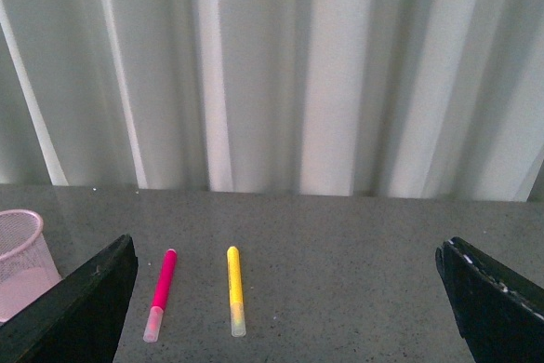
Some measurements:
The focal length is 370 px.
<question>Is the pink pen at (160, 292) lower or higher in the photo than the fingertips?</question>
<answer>lower</answer>
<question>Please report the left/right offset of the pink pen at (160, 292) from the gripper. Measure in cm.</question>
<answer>left 11.8 centimetres</answer>
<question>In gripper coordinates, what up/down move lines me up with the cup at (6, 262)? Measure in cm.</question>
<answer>down 20.5 centimetres</answer>
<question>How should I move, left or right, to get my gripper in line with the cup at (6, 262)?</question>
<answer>left</answer>
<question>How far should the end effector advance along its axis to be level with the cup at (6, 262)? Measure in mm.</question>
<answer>197 millimetres</answer>
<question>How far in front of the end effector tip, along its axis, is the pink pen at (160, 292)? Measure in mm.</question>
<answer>231 millimetres</answer>
